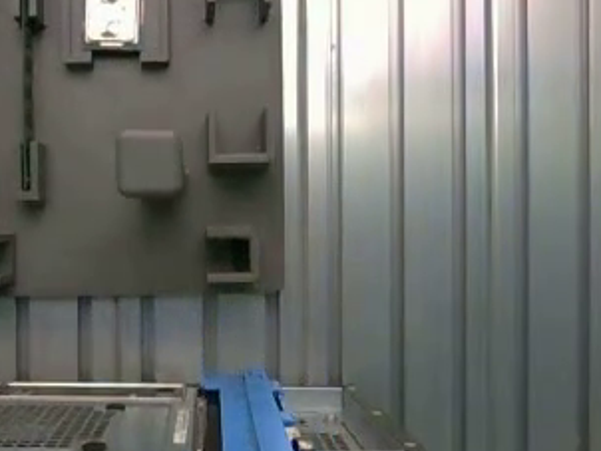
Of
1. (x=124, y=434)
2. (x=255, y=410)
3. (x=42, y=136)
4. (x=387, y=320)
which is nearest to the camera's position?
(x=255, y=410)

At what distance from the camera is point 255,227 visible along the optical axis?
49.0cm

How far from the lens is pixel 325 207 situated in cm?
50.1

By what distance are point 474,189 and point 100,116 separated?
0.24m

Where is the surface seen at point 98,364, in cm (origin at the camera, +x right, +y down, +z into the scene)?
(-12.7, 8.7, 48.1)

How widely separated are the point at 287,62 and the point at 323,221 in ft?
0.34

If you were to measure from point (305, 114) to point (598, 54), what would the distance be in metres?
0.19

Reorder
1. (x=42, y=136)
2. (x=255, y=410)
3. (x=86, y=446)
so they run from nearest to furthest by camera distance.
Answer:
(x=255, y=410)
(x=86, y=446)
(x=42, y=136)

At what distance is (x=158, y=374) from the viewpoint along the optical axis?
485mm

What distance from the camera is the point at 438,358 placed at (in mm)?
508

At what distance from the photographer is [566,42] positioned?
1.713 ft

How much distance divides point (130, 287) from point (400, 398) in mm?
184

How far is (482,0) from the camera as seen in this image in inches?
20.33

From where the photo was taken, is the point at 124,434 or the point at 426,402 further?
the point at 426,402

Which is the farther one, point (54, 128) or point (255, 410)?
point (54, 128)

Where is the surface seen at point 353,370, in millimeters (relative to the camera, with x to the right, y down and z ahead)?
(32, 92, 502)

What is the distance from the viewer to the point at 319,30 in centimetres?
50.3

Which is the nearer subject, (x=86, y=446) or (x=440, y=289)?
(x=86, y=446)

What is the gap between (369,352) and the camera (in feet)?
1.65

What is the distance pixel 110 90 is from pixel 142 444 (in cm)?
23.0

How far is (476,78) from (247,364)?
0.757ft

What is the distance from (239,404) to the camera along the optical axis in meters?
0.21

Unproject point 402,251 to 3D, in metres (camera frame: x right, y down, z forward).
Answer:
(0.063, 0.017, 0.507)
